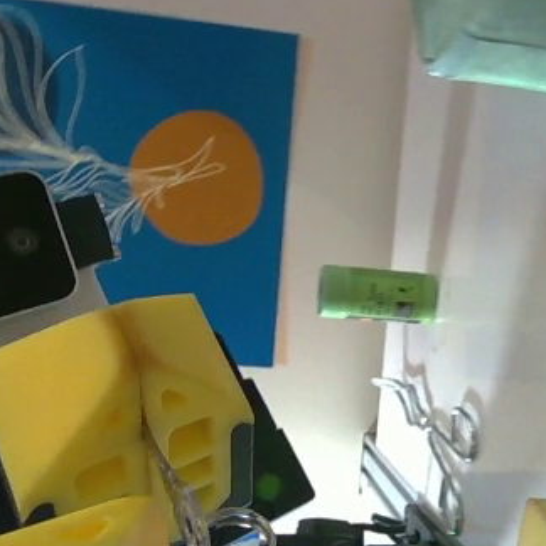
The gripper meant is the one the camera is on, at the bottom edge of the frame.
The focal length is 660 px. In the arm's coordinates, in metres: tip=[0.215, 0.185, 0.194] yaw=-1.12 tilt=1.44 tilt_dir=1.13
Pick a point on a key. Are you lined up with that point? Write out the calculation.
Key: at (177, 486)
Where the gripper would land if it went straight down: right of the image
Offset right in the image: about -0.050 m
Offset up in the image: about 0.011 m
Image right, in the arm's axes = (cos(yaw), sin(yaw)) = (cos(-1.12), sin(-1.12)) = (0.436, -0.900)
Image up, in the arm's axes = (-sin(yaw), cos(yaw)) = (0.900, 0.436)
Move = offset right * image right + offset up * image up = -0.050 * (0.436, -0.900) + 0.011 * (0.900, 0.436) = (-0.012, 0.050) m
Target = tip + move = (0.215, 0.185) + (-0.012, 0.050) = (0.203, 0.235) m
Distance to move = sqrt((-0.012)^2 + 0.050^2) = 0.051 m
Lined up (within 0.02 m)? 0.051 >= 0.02, so no
